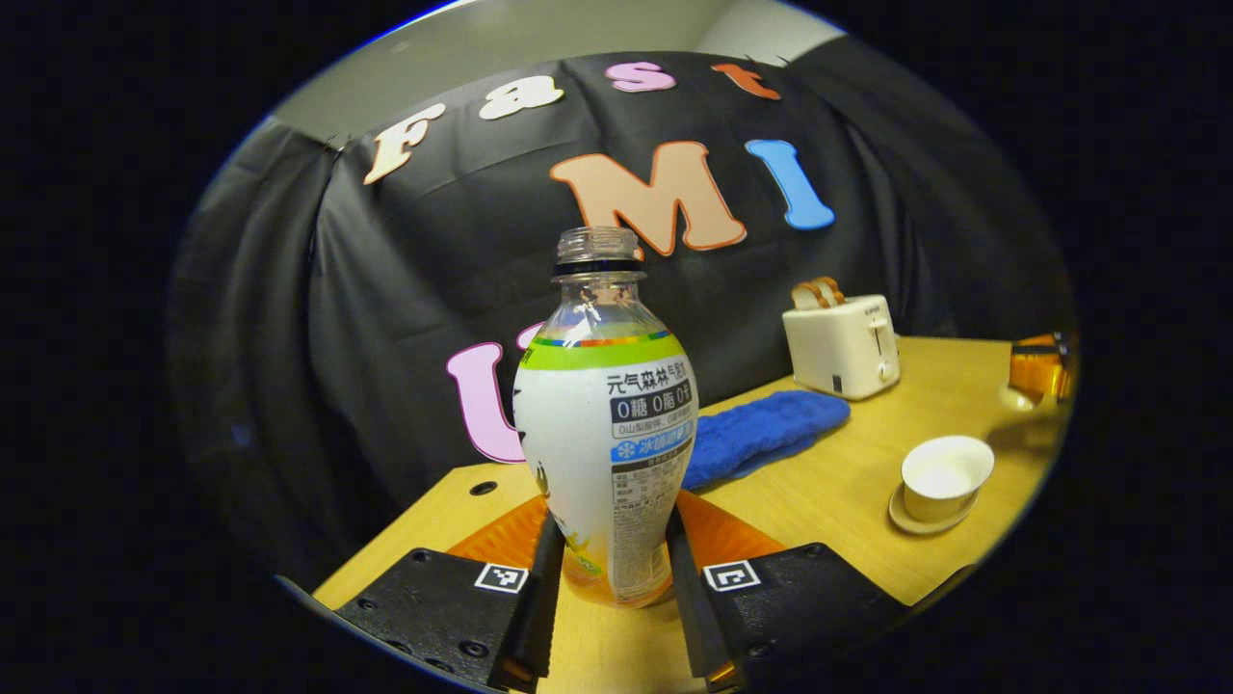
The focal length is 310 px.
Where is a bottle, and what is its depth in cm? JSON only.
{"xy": [605, 393], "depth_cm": 7.2}
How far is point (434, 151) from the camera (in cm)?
49.1
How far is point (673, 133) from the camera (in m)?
0.521
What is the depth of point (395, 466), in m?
0.522
